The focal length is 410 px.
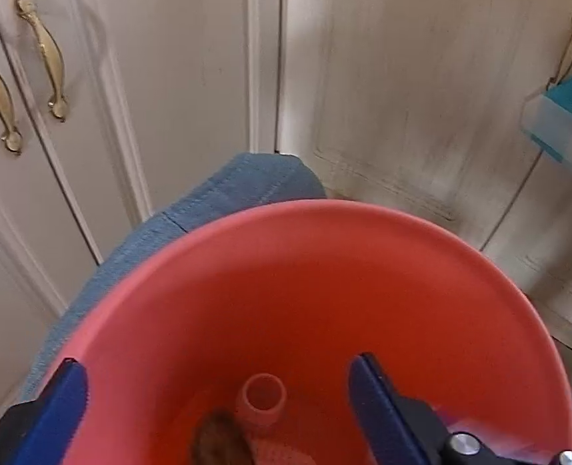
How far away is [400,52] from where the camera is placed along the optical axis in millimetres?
510

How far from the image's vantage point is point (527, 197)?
1.775 feet

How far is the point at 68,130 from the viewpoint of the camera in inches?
13.00

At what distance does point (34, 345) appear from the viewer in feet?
1.347

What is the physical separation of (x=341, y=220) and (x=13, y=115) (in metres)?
0.263

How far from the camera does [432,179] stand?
0.629 metres

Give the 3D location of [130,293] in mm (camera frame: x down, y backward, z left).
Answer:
(23, -143, 58)

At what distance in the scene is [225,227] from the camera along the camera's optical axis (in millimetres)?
167

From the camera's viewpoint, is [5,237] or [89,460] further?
[5,237]

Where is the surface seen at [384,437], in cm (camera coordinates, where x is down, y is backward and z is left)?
(4.7, -8.6, -2.5)

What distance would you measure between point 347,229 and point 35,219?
0.308m

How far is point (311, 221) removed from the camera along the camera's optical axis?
0.598 feet

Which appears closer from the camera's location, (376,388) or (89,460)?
(376,388)

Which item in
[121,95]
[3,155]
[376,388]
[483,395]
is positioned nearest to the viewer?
[376,388]

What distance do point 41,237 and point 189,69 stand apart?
0.254 meters

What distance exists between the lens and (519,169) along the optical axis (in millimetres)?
522

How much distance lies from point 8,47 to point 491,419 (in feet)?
1.287

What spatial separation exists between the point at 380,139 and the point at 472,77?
19.4 cm

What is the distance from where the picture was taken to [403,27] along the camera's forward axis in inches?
18.97

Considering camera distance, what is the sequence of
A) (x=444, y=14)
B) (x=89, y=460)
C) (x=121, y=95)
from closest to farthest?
(x=89, y=460) < (x=121, y=95) < (x=444, y=14)

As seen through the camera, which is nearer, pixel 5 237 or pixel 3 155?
pixel 3 155

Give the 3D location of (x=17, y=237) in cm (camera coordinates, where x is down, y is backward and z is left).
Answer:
(0.2, -32.6, 25.2)

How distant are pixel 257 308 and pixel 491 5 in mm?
452
